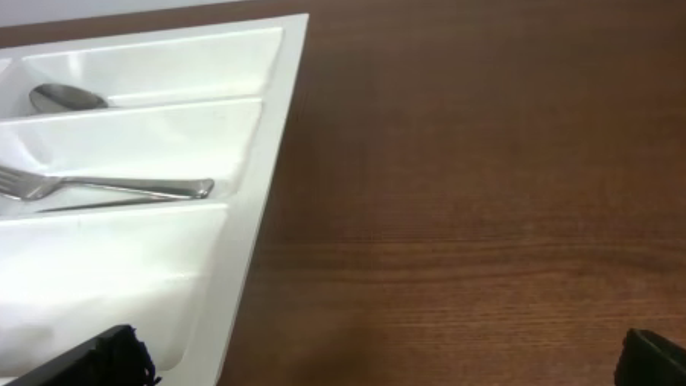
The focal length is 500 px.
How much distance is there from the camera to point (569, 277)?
275mm

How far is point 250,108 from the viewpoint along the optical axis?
1.216ft

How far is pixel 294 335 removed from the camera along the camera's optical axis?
28.8cm

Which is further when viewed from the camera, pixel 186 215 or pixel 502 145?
pixel 502 145

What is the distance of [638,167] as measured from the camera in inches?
12.58

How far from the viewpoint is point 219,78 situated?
0.467m

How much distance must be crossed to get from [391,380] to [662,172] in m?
0.225

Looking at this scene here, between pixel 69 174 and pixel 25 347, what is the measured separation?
149mm

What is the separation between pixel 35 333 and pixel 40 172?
150mm

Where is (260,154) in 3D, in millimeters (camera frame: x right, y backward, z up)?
(-53, -330, 26)

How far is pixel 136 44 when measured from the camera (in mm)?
458

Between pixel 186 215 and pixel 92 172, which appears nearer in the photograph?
pixel 186 215

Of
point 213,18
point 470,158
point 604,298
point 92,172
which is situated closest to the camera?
point 604,298

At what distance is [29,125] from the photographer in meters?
0.395

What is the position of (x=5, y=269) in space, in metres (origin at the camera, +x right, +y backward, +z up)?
(-0.223, -0.345, -0.050)

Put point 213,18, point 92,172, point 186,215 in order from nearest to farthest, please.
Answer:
point 186,215 < point 92,172 < point 213,18

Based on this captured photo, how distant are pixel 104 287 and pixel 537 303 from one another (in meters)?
0.278

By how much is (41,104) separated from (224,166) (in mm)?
205

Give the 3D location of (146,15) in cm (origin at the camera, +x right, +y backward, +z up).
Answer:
(-24.5, -62.6, 22.3)

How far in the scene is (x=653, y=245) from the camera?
27.7 centimetres

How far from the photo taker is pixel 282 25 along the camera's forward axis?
43.6 centimetres

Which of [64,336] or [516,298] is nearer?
[516,298]
